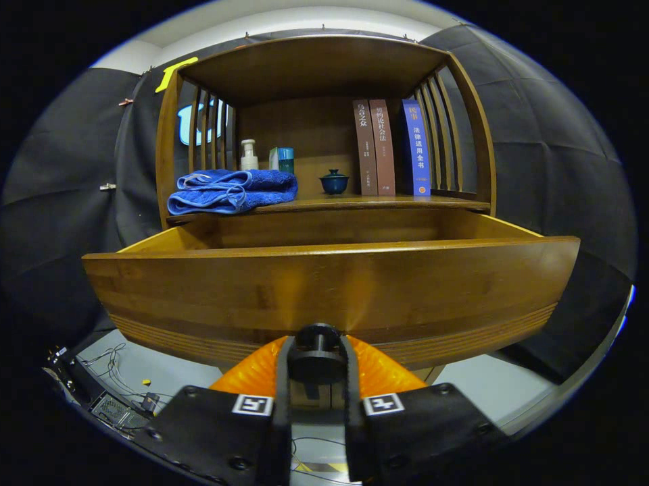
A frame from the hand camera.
- Which of the countertop at pixel (355, 202) and the point at (314, 260) is at the greater distance from the camera?
= countertop at pixel (355, 202)
- closer to camera: the point at (337, 95) or the point at (407, 218)?
= point at (407, 218)
- What is the Euclidean distance between the countertop at pixel (355, 202) and the point at (337, 95)? Give it in cm. Digits only.
= 50.8
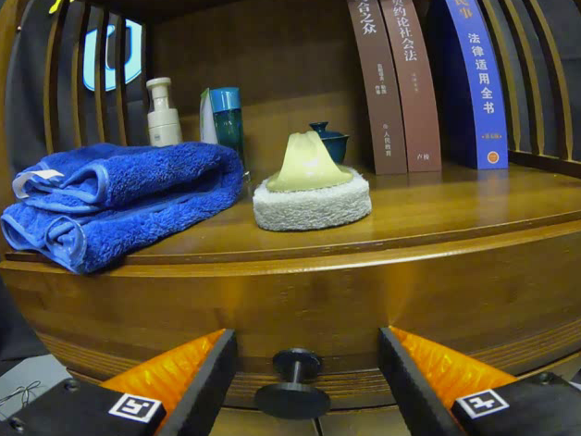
- Which of the countertop at pixel (478, 205) and the white pump bottle at pixel (162, 113) is at the greater distance from the camera?
= white pump bottle
- closer to camera: the teal container at pixel (227, 119) or the plush folded blue towel at pixel (117, 197)?
= plush folded blue towel
- What is the Euclidean distance between the plush folded blue towel at pixel (117, 197) and the white pump bottle at pixel (162, 113)? Give it in cm. Digits only.
= 24.9
